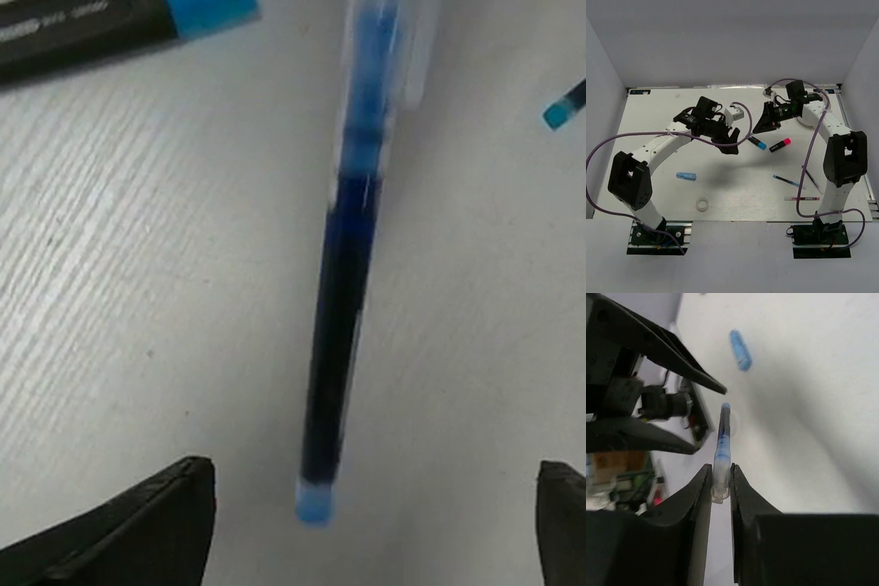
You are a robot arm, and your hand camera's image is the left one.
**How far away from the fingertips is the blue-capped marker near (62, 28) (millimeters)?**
204

